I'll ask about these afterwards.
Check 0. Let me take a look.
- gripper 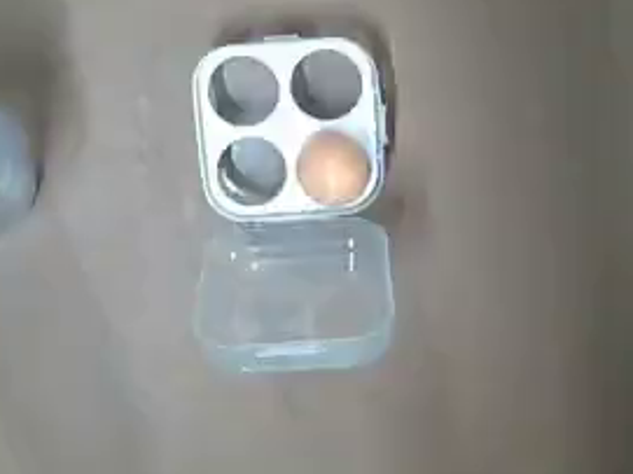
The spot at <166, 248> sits 566mm from the camera.
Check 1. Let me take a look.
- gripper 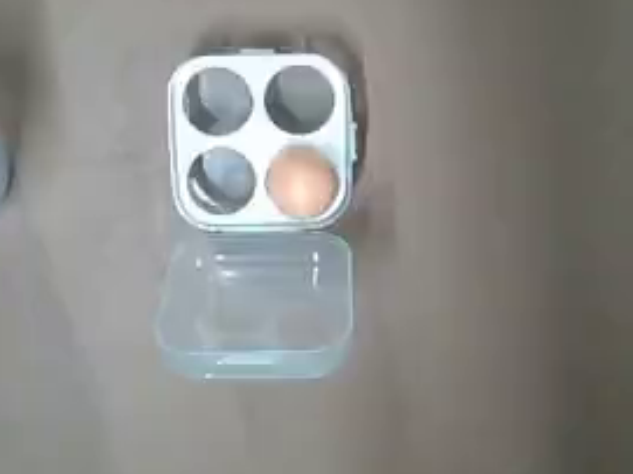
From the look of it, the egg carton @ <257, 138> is 524mm from the camera.
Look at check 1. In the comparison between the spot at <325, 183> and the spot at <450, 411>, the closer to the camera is the spot at <325, 183>.
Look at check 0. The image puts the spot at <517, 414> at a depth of 593mm.
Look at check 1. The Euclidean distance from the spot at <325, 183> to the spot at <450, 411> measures 184mm.
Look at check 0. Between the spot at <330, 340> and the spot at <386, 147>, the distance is 145mm.
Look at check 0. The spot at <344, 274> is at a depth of 508mm.
